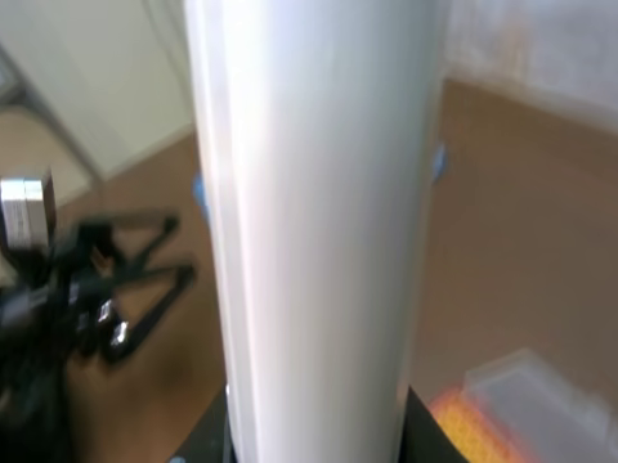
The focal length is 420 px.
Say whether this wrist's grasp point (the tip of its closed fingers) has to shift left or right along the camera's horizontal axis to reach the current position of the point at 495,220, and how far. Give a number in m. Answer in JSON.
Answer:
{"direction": "right", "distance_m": 0.216}

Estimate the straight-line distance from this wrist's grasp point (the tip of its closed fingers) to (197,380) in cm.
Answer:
39.9

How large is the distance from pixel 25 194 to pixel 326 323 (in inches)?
11.69

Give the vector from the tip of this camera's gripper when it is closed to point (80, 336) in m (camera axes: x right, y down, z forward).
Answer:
(-0.166, 0.045, 0.205)

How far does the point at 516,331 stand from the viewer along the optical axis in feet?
1.280

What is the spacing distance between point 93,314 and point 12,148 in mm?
1250

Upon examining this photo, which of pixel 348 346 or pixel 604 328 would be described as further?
pixel 604 328

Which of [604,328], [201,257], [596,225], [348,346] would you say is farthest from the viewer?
[201,257]

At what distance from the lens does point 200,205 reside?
69.5 cm

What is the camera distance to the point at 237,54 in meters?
0.047

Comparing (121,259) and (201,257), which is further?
(201,257)

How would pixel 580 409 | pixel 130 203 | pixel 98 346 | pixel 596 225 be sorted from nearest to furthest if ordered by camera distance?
1. pixel 98 346
2. pixel 580 409
3. pixel 596 225
4. pixel 130 203

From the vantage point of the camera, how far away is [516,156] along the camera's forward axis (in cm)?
55.4

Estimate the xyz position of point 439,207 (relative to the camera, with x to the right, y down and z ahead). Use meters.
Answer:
(0.165, -0.030, 0.531)

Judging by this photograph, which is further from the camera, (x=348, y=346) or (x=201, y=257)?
(x=201, y=257)

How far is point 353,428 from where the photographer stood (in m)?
0.060

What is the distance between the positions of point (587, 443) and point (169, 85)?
5.527 feet

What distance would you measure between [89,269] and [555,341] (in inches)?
15.87

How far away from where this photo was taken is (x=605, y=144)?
1.709 ft

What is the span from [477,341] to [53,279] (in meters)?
0.364

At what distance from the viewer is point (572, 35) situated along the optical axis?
52.4 centimetres

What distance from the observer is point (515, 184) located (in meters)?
0.520

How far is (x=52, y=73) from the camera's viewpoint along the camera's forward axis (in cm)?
137.2

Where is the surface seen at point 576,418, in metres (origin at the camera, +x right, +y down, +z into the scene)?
(0.208, 0.146, 0.324)

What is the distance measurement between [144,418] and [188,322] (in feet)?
0.389

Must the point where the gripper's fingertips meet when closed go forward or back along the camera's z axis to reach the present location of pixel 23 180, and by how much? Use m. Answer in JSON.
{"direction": "forward", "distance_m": 0.184}

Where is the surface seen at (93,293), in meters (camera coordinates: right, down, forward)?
(-0.148, 0.043, 0.289)
